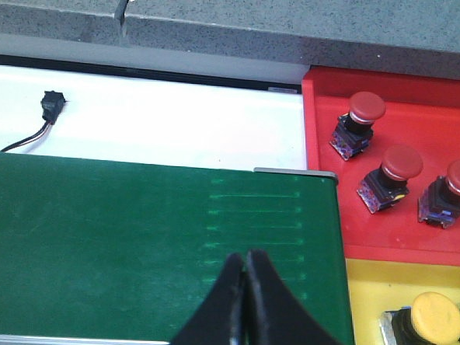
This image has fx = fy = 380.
After mirroring the image top-to-bottom, which would appear higher, the yellow button at pixel (437,322) or the red button at pixel (367,106)?
the yellow button
If I tell you to grab whichever is farther left in the image, which do you take, the red button at pixel (367,106) or the yellow button at pixel (437,322)?
the red button
If you removed whichever of the red button at pixel (367,106) or the yellow button at pixel (437,322) is further left in the image, which would remain?
the yellow button
If a banner gradually covered the image from the top down, which of the yellow button at pixel (437,322) or the red button at pixel (367,106) would be hidden first?
the red button
